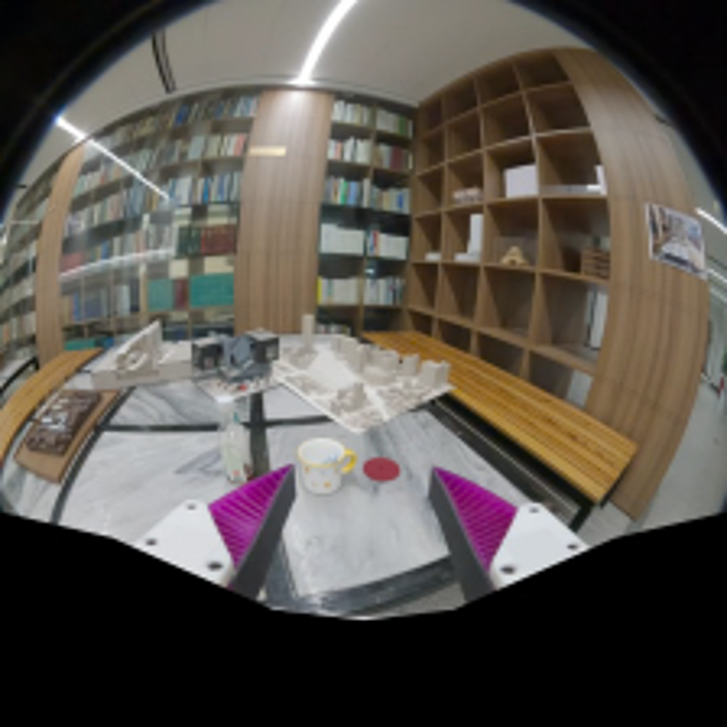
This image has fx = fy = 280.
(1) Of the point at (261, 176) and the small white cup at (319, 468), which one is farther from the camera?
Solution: The point at (261, 176).
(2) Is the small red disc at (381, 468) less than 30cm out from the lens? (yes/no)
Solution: No.
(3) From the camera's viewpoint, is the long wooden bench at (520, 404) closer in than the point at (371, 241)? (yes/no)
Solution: Yes.
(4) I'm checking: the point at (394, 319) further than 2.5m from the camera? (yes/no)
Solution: Yes.
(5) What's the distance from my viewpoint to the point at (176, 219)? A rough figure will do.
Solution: Roughly 196cm.
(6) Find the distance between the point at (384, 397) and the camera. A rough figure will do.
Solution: Roughly 104cm.
